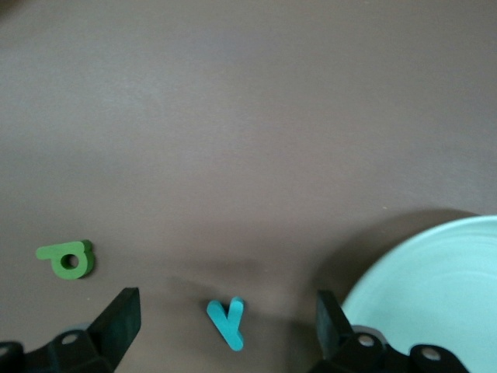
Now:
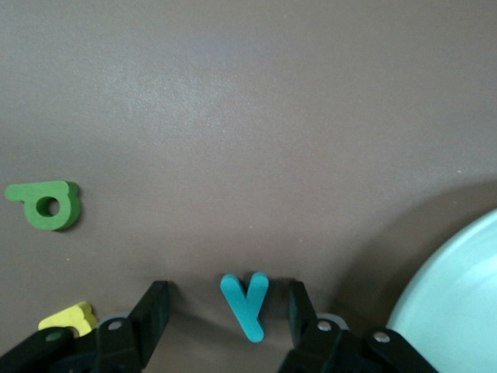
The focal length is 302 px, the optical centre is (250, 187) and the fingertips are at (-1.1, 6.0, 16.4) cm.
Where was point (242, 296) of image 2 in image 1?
[224, 316]
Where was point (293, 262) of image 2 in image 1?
[260, 290]
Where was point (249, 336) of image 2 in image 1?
[232, 346]
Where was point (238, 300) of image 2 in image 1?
[221, 320]
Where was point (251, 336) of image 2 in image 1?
[233, 346]
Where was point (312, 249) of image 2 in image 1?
[275, 279]
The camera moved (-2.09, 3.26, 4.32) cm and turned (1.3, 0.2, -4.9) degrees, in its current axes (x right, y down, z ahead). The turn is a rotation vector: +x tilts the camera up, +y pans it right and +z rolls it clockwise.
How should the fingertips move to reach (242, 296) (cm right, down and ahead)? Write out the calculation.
Same point in image 1: (224, 316)
Lens distortion: small
With the camera's turn undone = (224, 316) rotated by (-1.3, -0.2, 4.9) degrees = (211, 321)
Parallax in x = 211 - 242 = -31 px
Pixels from centre = 211 - 250 = -39 px
Depth = (focal length * move right - pixels from centre * move ahead) / parallax = (302 * (-2.09) - (-39) * 4.32) / (-31) = (-631.18 - (-168.48)) / (-31) = -462.7 / (-31) = 14.9 cm
Right of the camera = (x - centre x) * depth / focal length = (242 - 250) * 14.9 / 302 = -0.4 cm
Down from the camera = (y - centre y) * depth / focal length = (296 - 187) * 14.9 / 302 = 5.4 cm
From the fingertips = (right, down, depth) - fingertips = (-0.4, 5.4, 14.9) - (-1.1, 6.0, 16.4) = (0.7, -0.6, -1.5) cm
Between the fingers? yes
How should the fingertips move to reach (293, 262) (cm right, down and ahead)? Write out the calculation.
Same point in image 1: (260, 290)
Lens distortion: small
With the camera's turn undone = (260, 290) rotated by (-1.3, -0.2, 4.9) degrees = (250, 298)
Parallax in x = 250 - 293 = -43 px
Pixels from centre = 250 - 250 = 0 px
Depth = (focal length * move right - pixels from centre * move ahead) / parallax = (302 * (-2.09) - 0 * 4.32) / (-43) = (-631.18 - 0) / (-43) = -631.18 / (-43) = 14.7 cm
Right of the camera = (x - centre x) * depth / focal length = (293 - 250) * 14.7 / 302 = 2.1 cm
Down from the camera = (y - centre y) * depth / focal length = (262 - 187) * 14.7 / 302 = 3.7 cm
From the fingertips = (right, down, depth) - fingertips = (2.1, 3.7, 14.7) - (-1.1, 6.0, 16.4) = (3.2, -2.3, -1.7) cm
Between the fingers? no
